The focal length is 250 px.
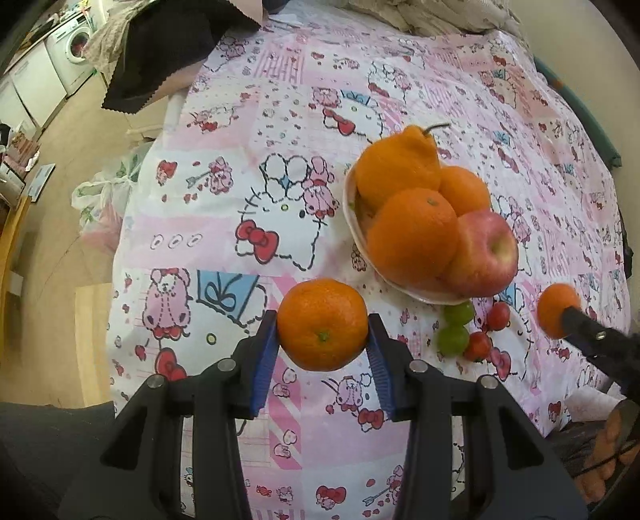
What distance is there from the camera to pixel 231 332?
0.602 feet

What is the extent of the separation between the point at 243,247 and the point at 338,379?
0.453 ft

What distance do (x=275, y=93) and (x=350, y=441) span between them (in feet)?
1.40

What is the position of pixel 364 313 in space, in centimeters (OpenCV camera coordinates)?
(2.0, 2.6, 10.9)

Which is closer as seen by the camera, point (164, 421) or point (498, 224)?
point (164, 421)

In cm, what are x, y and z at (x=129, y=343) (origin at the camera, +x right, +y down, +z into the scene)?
(-16.4, 7.4, 15.3)

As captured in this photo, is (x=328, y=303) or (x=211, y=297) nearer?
(x=328, y=303)

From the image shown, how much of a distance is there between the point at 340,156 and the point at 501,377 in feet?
1.08

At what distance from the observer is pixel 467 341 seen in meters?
0.20

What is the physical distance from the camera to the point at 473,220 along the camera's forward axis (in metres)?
0.18

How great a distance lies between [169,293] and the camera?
17.5 centimetres

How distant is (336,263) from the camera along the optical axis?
222 mm

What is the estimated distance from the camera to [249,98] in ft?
0.94

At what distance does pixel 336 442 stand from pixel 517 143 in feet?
2.11

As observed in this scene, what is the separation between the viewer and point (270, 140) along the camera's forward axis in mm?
265

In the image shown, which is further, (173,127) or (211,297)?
(173,127)

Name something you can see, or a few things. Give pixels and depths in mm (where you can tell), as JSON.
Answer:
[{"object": "dark garment", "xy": [168, 52]}, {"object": "plastic bag", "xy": [100, 199]}, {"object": "red apple", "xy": [485, 254], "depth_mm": 170}, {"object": "white plate", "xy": [354, 223], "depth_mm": 222}, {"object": "mandarin", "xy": [322, 323], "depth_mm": 98}, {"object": "Hello Kitty cloth", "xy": [256, 208], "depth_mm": 231}]

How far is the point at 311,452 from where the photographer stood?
6.06 inches
